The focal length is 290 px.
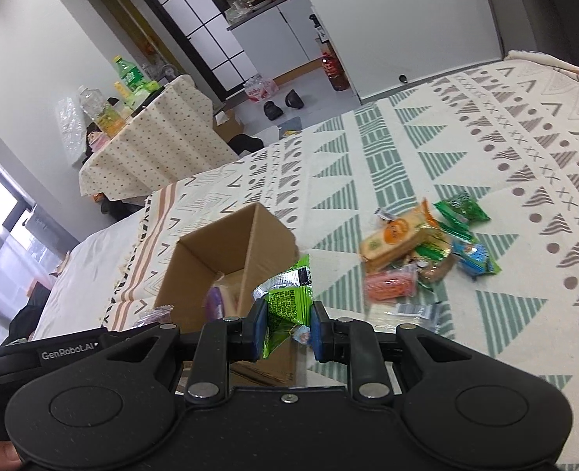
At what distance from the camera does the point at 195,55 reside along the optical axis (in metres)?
2.712

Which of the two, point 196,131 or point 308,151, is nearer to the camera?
point 308,151

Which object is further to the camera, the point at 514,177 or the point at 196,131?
the point at 196,131

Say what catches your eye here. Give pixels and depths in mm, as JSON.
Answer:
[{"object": "green snack packet", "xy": [287, 303], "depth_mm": 135}, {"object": "open cardboard box", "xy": [203, 260], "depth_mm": 420}, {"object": "orange-yellow cracker pack", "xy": [394, 237], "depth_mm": 293}]

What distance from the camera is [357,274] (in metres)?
0.327

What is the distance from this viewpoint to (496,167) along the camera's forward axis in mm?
306

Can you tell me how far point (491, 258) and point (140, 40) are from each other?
361.4cm

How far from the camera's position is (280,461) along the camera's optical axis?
3.8cm

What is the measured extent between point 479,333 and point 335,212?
26.2 centimetres

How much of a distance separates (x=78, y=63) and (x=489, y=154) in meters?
2.039

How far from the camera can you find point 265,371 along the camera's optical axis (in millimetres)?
228

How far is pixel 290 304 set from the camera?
0.135 metres

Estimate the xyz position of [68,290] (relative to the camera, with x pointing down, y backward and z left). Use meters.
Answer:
(0.209, -0.864, 0.846)

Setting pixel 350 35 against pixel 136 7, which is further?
pixel 136 7

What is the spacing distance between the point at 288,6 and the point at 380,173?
239.5 cm

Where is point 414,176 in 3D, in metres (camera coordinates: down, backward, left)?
(-0.084, -0.379, -0.177)

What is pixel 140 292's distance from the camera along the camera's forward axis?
1.860 ft

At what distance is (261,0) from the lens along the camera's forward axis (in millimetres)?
2046
